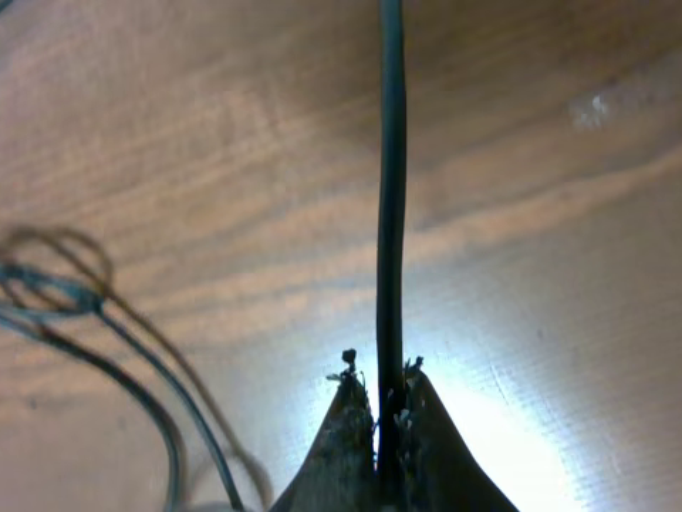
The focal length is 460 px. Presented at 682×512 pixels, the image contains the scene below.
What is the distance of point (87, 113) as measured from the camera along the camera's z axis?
0.233 meters

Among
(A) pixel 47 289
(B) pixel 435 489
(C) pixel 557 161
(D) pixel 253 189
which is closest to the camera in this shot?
(B) pixel 435 489

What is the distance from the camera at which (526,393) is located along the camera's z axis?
0.697 feet

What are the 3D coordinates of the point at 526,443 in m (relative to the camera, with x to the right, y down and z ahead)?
(0.089, 0.090, 0.215)

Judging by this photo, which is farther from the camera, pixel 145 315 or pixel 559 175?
pixel 145 315

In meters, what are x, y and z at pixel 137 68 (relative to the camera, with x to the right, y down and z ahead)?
(-0.098, -0.090, 0.227)

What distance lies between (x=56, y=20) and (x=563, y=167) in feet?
0.824

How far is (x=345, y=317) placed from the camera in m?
0.223

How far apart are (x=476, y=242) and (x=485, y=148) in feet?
0.140

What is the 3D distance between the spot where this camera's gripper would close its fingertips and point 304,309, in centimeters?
13.3

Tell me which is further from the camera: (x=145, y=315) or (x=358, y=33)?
(x=145, y=315)

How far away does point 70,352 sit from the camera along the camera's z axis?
0.815ft

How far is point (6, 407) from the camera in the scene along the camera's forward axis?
25.8cm

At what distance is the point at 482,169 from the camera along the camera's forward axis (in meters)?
0.205

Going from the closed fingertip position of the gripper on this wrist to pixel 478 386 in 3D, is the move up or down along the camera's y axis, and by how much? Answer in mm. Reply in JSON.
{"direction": "down", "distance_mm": 28}

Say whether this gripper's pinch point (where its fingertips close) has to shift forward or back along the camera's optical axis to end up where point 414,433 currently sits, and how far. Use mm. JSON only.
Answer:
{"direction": "back", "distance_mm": 24}

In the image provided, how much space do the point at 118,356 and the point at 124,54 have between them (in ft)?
0.491

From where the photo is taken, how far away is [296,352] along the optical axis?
0.228 metres

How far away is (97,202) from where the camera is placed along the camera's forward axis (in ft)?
0.779

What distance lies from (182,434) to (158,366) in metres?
0.038

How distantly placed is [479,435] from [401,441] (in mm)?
168

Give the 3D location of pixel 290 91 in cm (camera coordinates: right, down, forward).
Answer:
(-2.3, -7.6, 21.6)

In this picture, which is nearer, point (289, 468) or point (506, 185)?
point (506, 185)

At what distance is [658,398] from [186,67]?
0.887 feet

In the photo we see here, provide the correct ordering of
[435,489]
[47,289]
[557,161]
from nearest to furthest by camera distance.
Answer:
[435,489], [557,161], [47,289]

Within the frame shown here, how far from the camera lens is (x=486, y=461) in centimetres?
21.9

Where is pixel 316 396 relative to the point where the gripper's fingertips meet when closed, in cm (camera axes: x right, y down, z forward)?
(-1.8, 3.5, 13.5)
